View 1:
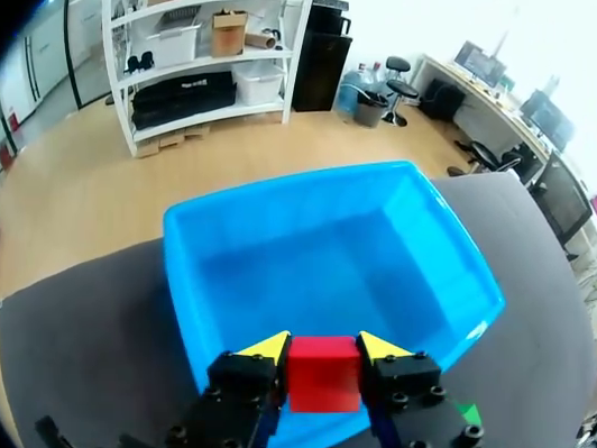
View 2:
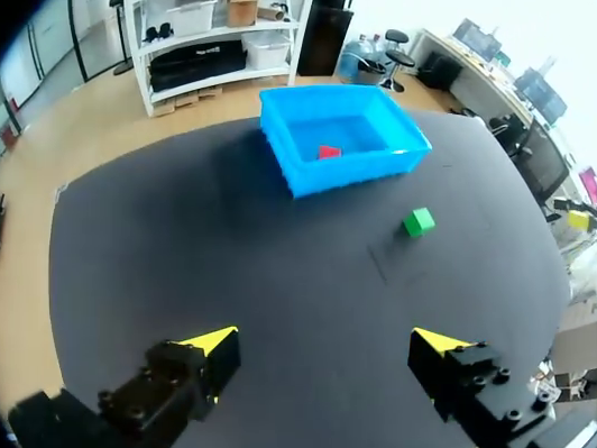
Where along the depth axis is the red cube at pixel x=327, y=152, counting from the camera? Approximately 0.32 m
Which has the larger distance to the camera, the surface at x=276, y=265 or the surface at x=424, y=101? The surface at x=424, y=101
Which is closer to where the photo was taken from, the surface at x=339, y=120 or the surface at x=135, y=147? The surface at x=339, y=120
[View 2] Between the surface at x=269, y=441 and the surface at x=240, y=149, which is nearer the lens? The surface at x=269, y=441
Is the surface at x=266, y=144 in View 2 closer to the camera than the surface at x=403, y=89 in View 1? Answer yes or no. Yes
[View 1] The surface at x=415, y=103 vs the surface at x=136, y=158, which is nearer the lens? The surface at x=136, y=158
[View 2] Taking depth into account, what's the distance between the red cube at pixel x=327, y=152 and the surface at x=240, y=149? Approximately 0.13 m
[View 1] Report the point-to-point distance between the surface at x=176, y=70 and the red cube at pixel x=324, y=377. Approximately 1.44 m
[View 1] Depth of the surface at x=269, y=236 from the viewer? Approximately 0.21 m
